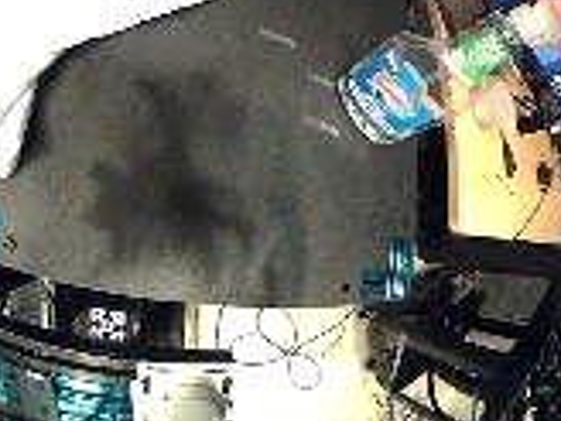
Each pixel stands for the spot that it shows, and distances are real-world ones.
<question>How far is pixel (439, 107) from pixel (282, 56)? A rough figure will do.</question>
<answer>20 centimeters</answer>
<question>How much further away from here is pixel (429, 285) than pixel (439, 107)? A rough figure will do.</question>
<answer>105 centimeters</answer>
<question>Could you estimate how far pixel (203, 244) is from the camera? A rough figure will do.</question>
<answer>25 centimeters</answer>
<question>Assess if pixel (504, 186) is at a larger distance from the camera than pixel (200, 63).</question>
<answer>yes</answer>
